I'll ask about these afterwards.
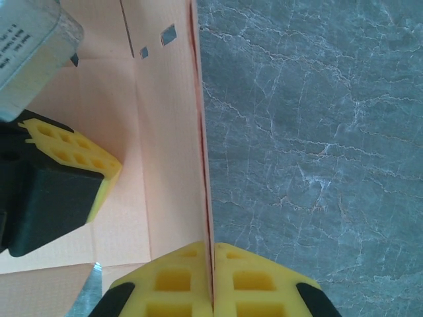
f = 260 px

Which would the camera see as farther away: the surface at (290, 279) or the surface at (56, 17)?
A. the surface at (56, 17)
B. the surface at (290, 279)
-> A.
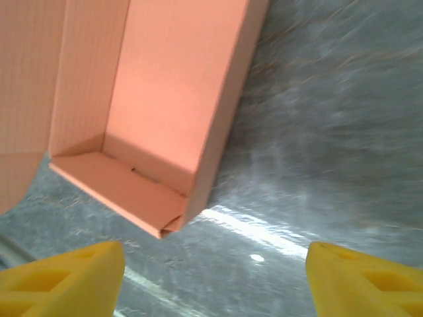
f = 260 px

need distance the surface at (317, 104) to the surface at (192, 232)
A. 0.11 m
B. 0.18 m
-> A.
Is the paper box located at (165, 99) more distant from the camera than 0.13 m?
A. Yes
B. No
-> A.
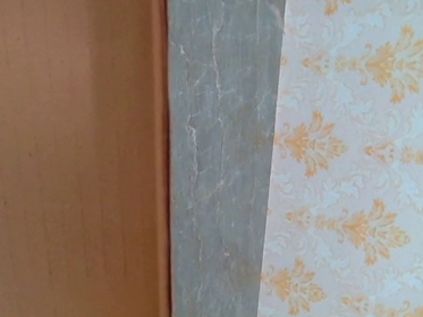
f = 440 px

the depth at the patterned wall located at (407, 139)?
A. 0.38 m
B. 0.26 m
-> A.
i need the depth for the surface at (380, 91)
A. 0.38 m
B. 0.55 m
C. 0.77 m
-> A.
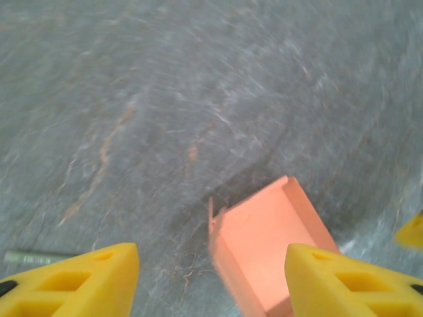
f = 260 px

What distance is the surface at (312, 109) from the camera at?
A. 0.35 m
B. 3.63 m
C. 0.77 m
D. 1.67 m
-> A.
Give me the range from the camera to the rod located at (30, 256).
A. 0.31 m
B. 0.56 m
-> A.
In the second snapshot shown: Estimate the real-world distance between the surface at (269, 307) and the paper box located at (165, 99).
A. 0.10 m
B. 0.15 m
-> B.
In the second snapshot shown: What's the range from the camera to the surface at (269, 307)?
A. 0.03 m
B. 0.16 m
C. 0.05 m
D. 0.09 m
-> B.
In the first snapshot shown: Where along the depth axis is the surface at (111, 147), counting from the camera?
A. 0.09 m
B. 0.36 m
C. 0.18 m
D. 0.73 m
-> C.
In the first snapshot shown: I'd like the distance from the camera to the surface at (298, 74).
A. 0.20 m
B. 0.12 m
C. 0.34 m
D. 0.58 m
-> A.
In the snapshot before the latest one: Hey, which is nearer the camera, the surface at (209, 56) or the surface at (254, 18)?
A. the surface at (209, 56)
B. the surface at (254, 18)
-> A.
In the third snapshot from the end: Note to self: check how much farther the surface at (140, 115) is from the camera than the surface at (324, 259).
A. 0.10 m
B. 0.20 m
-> A.
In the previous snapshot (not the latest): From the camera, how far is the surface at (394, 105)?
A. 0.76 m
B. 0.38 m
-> B.
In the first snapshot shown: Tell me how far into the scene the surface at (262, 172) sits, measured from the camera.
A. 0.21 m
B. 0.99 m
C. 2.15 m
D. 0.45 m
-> A.
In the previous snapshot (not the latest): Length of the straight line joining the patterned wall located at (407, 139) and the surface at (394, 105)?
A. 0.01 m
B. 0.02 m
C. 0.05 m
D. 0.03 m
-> D.
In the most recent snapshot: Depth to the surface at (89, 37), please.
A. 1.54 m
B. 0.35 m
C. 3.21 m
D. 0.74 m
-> B.
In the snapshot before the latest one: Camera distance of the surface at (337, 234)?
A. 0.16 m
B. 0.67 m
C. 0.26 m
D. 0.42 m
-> D.
